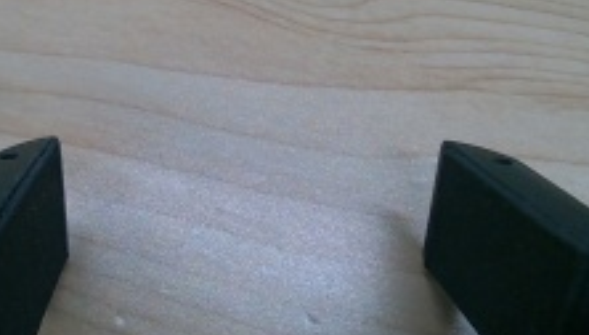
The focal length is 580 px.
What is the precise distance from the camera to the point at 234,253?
0.343ft

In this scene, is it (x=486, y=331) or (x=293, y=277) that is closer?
(x=486, y=331)

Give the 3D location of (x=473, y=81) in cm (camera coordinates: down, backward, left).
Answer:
(-1.9, -13.1, -3.8)

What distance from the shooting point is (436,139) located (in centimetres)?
12.3

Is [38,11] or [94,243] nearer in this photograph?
[94,243]

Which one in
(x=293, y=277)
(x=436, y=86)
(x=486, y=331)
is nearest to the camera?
(x=486, y=331)

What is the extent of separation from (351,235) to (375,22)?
5.2 cm

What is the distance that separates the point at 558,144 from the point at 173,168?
7.8 cm

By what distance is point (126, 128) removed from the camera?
113 millimetres

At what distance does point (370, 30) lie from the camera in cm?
13.4

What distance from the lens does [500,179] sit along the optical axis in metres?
0.081

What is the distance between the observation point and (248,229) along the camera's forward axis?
0.107 meters

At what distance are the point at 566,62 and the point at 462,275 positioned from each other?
0.235ft

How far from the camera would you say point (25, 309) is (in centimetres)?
6.7

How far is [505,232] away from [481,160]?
12 mm

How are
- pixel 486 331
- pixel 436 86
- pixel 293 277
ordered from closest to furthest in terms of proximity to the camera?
pixel 486 331 < pixel 293 277 < pixel 436 86

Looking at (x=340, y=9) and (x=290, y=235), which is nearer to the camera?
(x=290, y=235)

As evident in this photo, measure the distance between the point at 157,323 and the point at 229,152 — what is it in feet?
0.117

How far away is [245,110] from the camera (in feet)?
0.390

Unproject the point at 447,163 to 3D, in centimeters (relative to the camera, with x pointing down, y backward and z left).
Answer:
(-0.1, -9.0, -2.2)

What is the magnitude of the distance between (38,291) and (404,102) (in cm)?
8.3

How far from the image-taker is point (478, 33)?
0.138 meters

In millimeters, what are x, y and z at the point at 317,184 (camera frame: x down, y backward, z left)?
(3, -114, -4)
